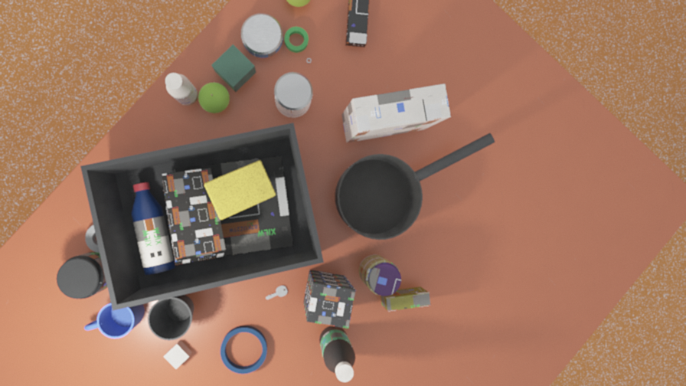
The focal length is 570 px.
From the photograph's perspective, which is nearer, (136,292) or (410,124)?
(410,124)

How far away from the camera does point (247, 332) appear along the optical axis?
1164mm

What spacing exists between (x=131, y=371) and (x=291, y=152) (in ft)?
1.827

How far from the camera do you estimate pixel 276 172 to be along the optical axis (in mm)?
1173

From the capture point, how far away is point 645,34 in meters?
2.168

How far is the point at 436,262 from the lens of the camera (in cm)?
123.0

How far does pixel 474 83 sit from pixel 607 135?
326mm

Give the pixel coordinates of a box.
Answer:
(192,217)

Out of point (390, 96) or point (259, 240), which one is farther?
point (259, 240)

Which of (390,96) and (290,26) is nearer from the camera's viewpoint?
(390,96)

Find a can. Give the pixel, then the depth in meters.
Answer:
(293, 94), 1.090 meters

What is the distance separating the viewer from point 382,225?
1.214m

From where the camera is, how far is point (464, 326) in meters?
1.235

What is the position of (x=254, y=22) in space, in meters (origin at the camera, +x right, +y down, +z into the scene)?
(-0.180, -0.347, 1.158)

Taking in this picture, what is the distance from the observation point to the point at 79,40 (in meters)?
1.958

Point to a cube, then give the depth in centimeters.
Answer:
[178, 354], 113.9 centimeters

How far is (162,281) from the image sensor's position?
1.168 meters

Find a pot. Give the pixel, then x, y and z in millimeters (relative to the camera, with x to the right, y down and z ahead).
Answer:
[389,191], at (99, -4, 1216)

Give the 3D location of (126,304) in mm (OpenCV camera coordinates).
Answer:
(-381, 196, 999)

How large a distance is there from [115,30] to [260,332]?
4.309 ft

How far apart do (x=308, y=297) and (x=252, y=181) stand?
0.246 metres
